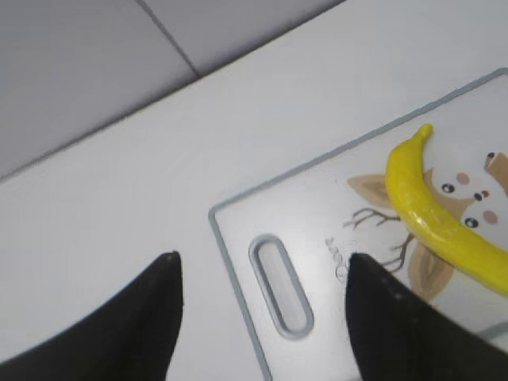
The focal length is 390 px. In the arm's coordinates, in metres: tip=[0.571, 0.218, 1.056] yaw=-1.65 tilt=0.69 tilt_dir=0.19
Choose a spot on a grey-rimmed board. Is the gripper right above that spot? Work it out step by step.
Grey-rimmed board: at (318, 207)
Where the gripper would land: (319, 295)
Offset right in the picture ≈ 0.003 m
Offset up in the picture ≈ 0.090 m
Picture right, in the arm's axes = (cos(yaw), sin(yaw)) = (cos(-1.65), sin(-1.65)) = (-0.079, -0.997)
Picture up, in the arm's axes = (-sin(yaw), cos(yaw)) = (0.997, -0.079)
Move = offset right × picture right + offset up × picture up = 0.003 × (-0.079, -0.997) + 0.090 × (0.997, -0.079) = (0.089, -0.010) m
New position = tip + move = (0.571, 0.218) + (0.089, -0.010) = (0.660, 0.208) m
Distance to move = √(0.089² + (-0.010)²) = 0.090 m
Lined up (within 0.02 m)? 0.090 ≥ 0.02, so no
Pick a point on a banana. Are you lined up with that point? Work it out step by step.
Banana: at (432, 213)
Where the gripper would land: (319, 295)
Offset right in the picture ≈ 0.105 m
Offset up in the picture ≈ 0.071 m
Picture right, in the arm's axes = (cos(yaw), sin(yaw)) = (cos(-1.65), sin(-1.65)) = (-0.079, -0.997)
Picture up, in the arm's axes = (-sin(yaw), cos(yaw)) = (0.997, -0.079)
Move = offset right × picture right + offset up × picture up = 0.105 × (-0.079, -0.997) + 0.071 × (0.997, -0.079) = (0.062, -0.110) m
New position = tip + move = (0.571, 0.218) + (0.062, -0.110) = (0.633, 0.108) m
Distance to move = √(0.062² + (-0.110)²) = 0.126 m
Lined up (within 0.02 m)? 0.126 ≥ 0.02, so no
